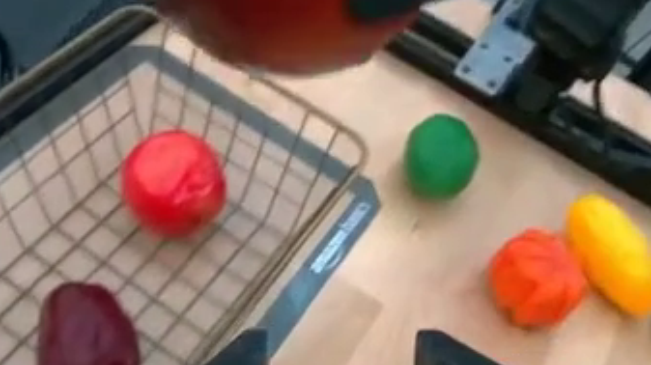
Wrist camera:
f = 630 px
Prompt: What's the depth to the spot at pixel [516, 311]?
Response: 20.5 inches

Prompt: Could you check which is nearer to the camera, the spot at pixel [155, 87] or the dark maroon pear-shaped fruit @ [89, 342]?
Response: the dark maroon pear-shaped fruit @ [89, 342]

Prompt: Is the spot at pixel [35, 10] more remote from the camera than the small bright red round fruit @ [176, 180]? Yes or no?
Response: yes

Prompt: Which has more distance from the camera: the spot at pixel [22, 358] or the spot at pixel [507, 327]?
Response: the spot at pixel [507, 327]

